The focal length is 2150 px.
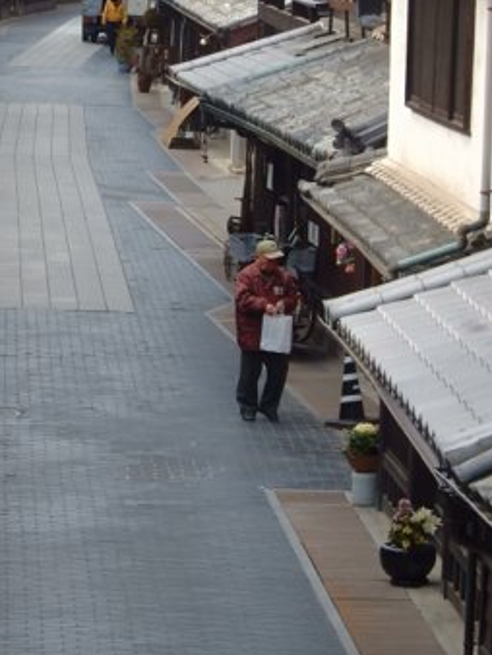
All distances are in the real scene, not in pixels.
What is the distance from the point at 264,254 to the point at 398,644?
27.2 ft

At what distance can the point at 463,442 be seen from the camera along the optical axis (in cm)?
1230

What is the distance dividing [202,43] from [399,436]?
3421 centimetres

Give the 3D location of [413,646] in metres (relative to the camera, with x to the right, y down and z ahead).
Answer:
(1.34, 2.55, 17.22)

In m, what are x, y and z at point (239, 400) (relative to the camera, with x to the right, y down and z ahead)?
(-0.08, 0.85, 25.22)

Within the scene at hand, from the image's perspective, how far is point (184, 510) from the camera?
2106 centimetres

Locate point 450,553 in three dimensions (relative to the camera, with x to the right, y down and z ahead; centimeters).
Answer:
(175, 193, 1844)

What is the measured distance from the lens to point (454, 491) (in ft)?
39.6

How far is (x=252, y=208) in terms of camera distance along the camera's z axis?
3592cm

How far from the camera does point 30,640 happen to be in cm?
1689

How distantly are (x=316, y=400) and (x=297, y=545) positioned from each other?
6.35 metres

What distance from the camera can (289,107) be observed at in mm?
28384

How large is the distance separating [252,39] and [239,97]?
11099mm

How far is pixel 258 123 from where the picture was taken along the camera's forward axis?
2842cm

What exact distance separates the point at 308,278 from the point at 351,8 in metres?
4.13

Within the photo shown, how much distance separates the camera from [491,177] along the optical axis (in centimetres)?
1767

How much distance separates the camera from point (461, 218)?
60.4ft

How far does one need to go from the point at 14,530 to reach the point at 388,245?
4.49m

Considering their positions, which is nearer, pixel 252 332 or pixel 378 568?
pixel 378 568
